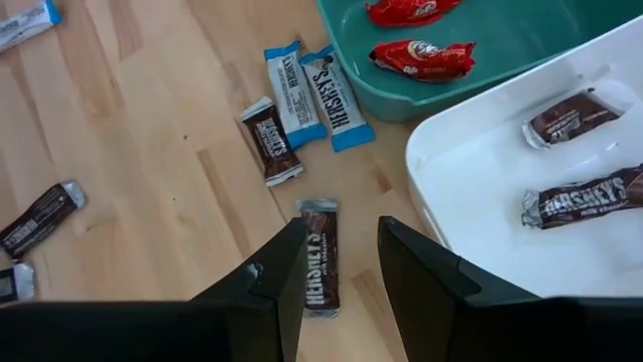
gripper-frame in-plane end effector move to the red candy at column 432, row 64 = 7.3 centimeters to the right; 5.0 centimeters up
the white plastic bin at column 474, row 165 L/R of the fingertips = right
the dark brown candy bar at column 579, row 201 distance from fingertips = 19.2 centimeters
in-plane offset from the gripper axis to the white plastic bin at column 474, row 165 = 10.4 centimeters to the right; 2.0 centimeters down
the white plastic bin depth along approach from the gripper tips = 13.7 centimeters
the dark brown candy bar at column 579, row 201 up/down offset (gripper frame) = 3.3 centimeters down
